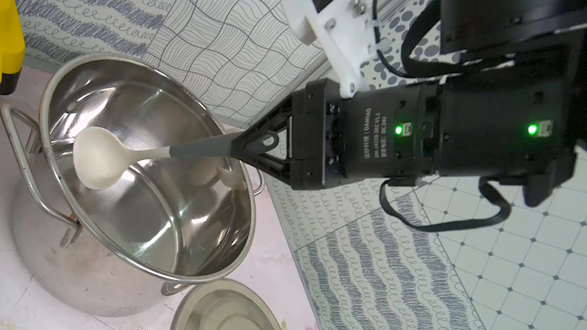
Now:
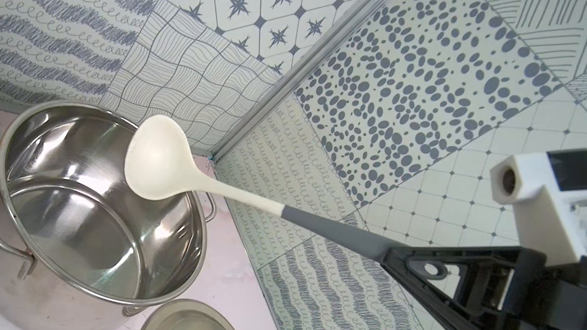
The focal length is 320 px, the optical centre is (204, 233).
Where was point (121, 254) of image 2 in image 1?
[158, 228]
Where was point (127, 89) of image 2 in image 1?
[167, 50]
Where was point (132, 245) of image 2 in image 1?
[169, 219]
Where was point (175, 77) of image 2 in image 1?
[219, 37]
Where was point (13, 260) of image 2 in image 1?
[56, 226]
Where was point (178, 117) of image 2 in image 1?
[218, 84]
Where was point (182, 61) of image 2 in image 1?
[229, 19]
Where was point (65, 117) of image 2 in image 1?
[108, 80]
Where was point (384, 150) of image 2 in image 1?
hidden
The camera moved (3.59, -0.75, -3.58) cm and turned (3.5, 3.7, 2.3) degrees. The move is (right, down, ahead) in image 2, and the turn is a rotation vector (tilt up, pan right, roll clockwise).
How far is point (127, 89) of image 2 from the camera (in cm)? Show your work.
In image 1: (167, 50)
Lens distortion: small, but non-square pixels can throw off triangulation
Depth: about 63.9 cm
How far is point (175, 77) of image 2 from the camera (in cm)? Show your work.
In image 1: (219, 37)
Lens distortion: small, but non-square pixels can throw off triangulation
Depth: about 66.0 cm
